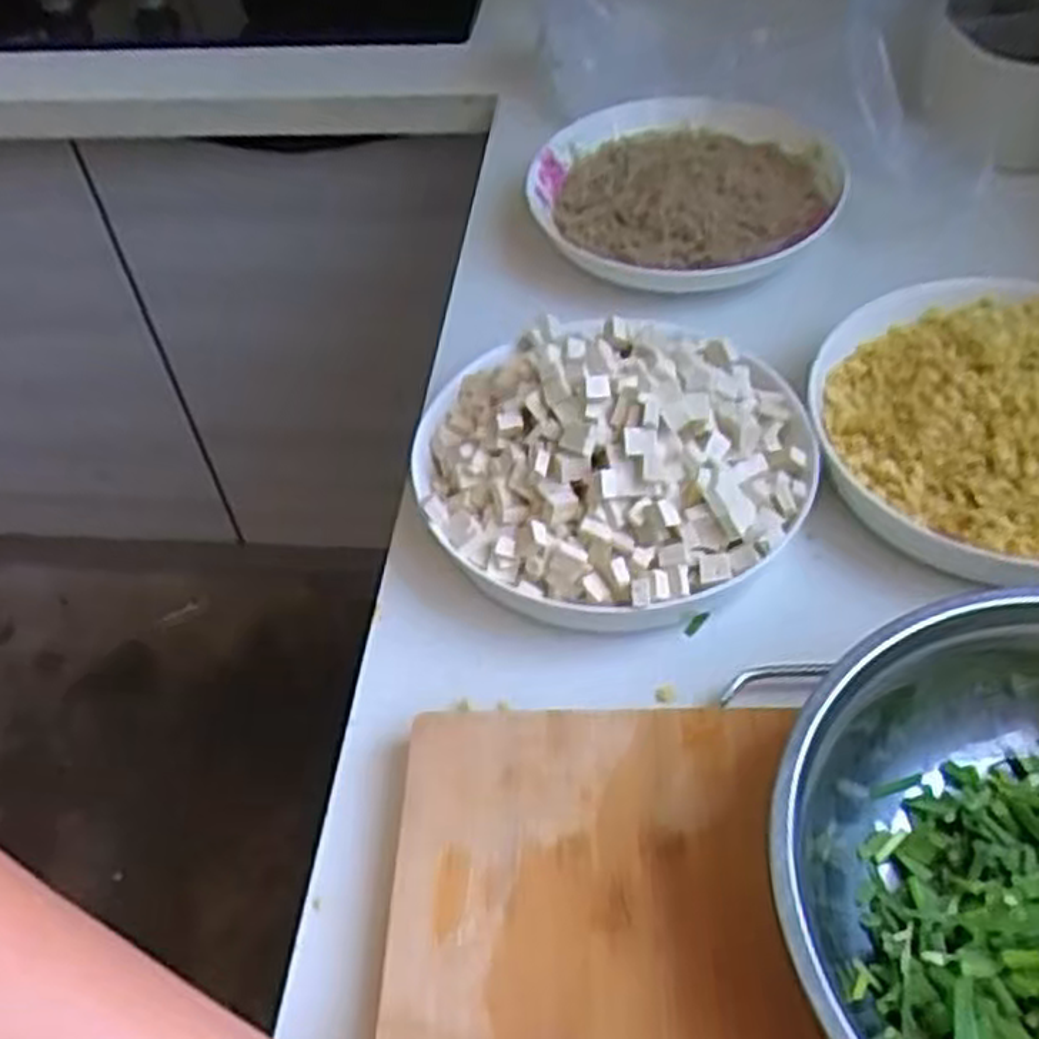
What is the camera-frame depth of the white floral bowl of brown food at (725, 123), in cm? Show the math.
Opposite edges: (524, 194), (846, 194)
Real size across the line of sight ≈ 20.6 cm
Apparent size = 846 - 524 = 322 px
Focal length ≈ 1040 px
Distance = focal length × real size / apparent size = 1040 × 20.6 / 322 = 66.5 cm
